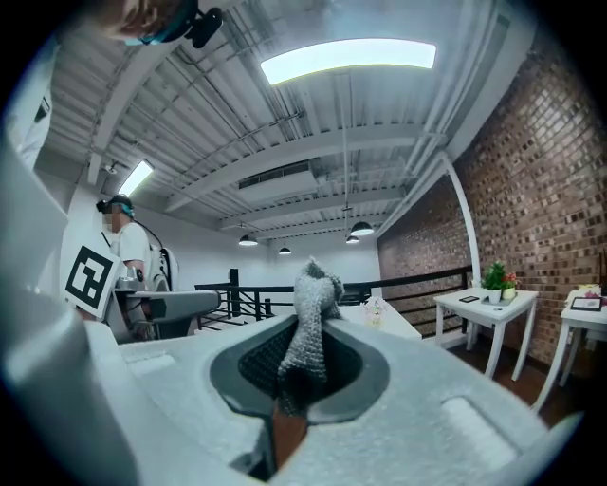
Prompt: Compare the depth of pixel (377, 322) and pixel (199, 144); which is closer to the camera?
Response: Pixel (377, 322) is nearer.

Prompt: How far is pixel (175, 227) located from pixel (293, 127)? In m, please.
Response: About 3.72 m, straight-line.

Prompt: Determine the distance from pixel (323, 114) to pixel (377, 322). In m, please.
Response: Close to 2.29 m.

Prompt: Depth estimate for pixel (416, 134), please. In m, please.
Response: Around 1.36 m.

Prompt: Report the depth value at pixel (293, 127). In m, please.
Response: Looks like 1.64 m.

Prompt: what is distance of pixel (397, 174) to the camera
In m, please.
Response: It's 2.64 m away.

